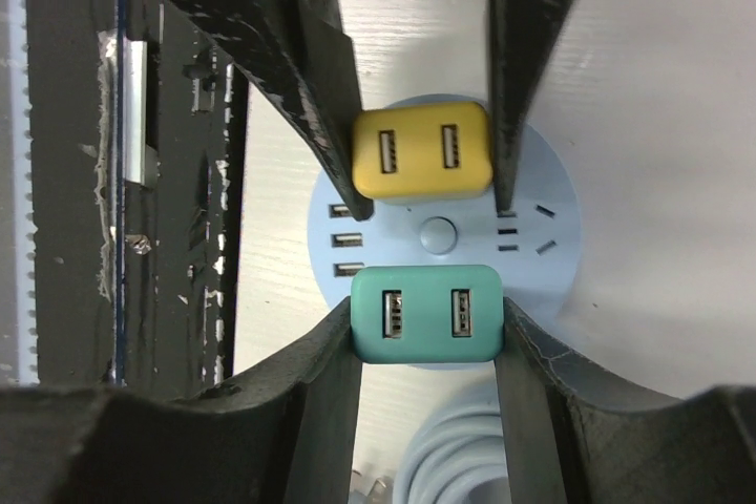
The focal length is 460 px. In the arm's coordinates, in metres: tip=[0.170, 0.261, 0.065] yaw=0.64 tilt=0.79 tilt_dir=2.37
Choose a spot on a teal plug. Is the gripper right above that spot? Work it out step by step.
Teal plug: pixel (424, 309)
Spot straight below the gripper: (428, 304)
Error right in the picture: about 0.005 m
Error up in the picture: about 0.005 m
Picture right, in the arm's axes = (cos(yaw), sin(yaw)) = (cos(0.64), sin(0.64)) = (0.802, 0.597)
Picture up, in the arm's axes = (-sin(yaw), cos(yaw)) = (-0.597, 0.802)
Move = error right * picture right + error up * picture up = 0.005 * (0.802, 0.597) + 0.005 * (-0.597, 0.802) = (0.001, 0.007) m
Target = tip + move = (0.170, 0.261) + (0.001, 0.007) = (0.171, 0.268) m
Length of the move = sqrt(0.001^2 + 0.007^2) = 0.007 m
Lined up (within 0.02 m)? 0.007 < 0.02, so yes
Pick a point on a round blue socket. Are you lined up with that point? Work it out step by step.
Round blue socket: pixel (453, 231)
Spot straight below the gripper: (428, 304)
Error right in the picture: about 0.005 m
Error up in the picture: about 0.022 m
Picture right, in the arm's axes = (cos(yaw), sin(yaw)) = (cos(0.64), sin(0.64)) = (0.802, 0.597)
Picture up, in the arm's axes = (-sin(yaw), cos(yaw)) = (-0.597, 0.802)
Move = error right * picture right + error up * picture up = 0.005 * (0.802, 0.597) + 0.022 * (-0.597, 0.802) = (-0.009, 0.021) m
Target = tip + move = (0.170, 0.261) + (-0.009, 0.021) = (0.161, 0.282) m
Length of the move = sqrt((-0.009)^2 + 0.021^2) = 0.023 m
Lined up (within 0.02 m)? 0.023 >= 0.02, so no
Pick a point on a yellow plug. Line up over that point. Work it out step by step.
Yellow plug: pixel (421, 158)
Spot straight below the gripper: (428, 304)
Error right in the picture: about 0.001 m
Error up in the picture: about 0.045 m
Picture right, in the arm's axes = (cos(yaw), sin(yaw)) = (cos(0.64), sin(0.64)) = (0.802, 0.597)
Picture up, in the arm's axes = (-sin(yaw), cos(yaw)) = (-0.597, 0.802)
Move = error right * picture right + error up * picture up = 0.001 * (0.802, 0.597) + 0.045 * (-0.597, 0.802) = (-0.026, 0.037) m
Target = tip + move = (0.170, 0.261) + (-0.026, 0.037) = (0.144, 0.298) m
Length of the move = sqrt((-0.026)^2 + 0.037^2) = 0.045 m
Lined up already (within 0.02 m)? 0.045 >= 0.02, so no
